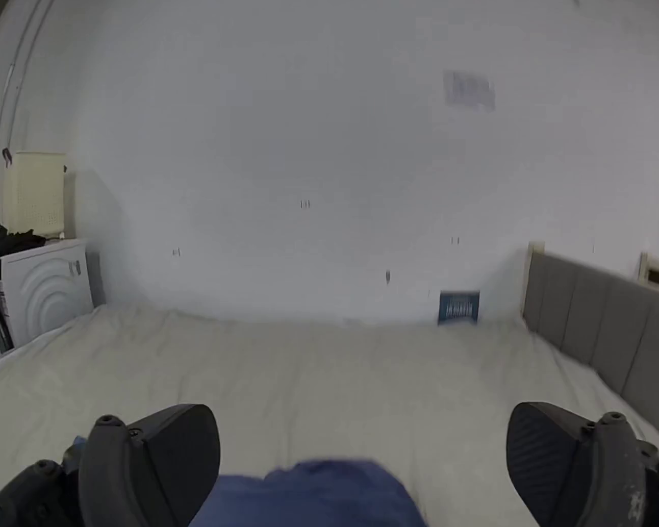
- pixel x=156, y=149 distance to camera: 122.1 cm
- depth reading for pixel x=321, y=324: 111.6 cm
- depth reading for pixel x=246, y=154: 116.4 cm
